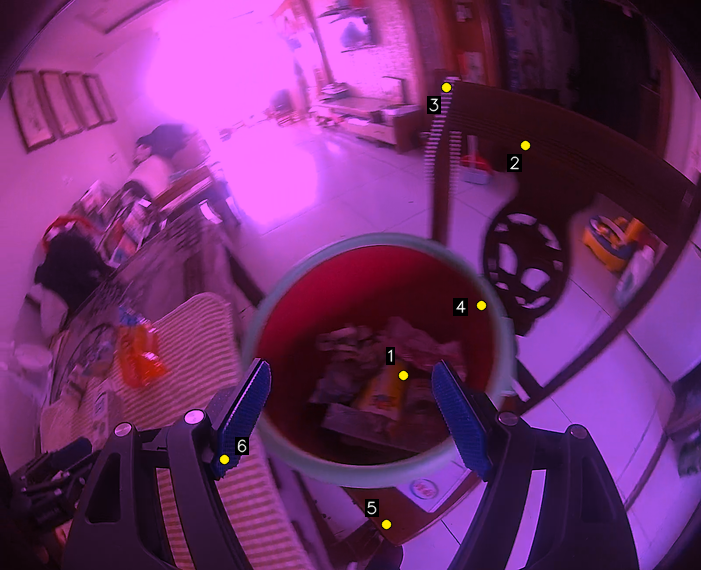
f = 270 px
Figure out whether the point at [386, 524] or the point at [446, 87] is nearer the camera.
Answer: point at [446, 87]
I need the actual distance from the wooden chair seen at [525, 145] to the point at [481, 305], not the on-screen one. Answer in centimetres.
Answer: 23.0
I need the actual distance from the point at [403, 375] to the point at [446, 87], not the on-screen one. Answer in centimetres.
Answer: 42.2
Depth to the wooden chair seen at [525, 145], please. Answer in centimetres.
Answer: 25.5
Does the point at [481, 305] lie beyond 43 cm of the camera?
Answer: no
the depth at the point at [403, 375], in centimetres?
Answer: 34.4
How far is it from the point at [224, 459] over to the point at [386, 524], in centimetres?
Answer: 50.7
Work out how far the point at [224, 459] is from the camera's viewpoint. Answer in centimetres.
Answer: 6.4
